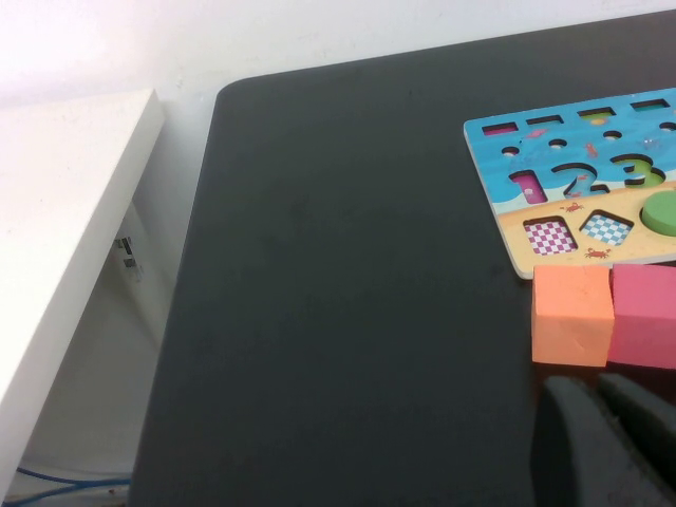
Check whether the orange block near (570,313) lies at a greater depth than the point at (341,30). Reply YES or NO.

NO

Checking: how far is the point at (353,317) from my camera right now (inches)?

I'd estimate 14.3 inches.

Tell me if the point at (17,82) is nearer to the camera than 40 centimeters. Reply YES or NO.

NO

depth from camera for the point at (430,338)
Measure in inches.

13.5 inches, roughly.

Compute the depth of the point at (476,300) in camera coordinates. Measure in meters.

That's 0.359 meters.

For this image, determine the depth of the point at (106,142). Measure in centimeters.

The camera is 56.5 centimeters from the point at (106,142).

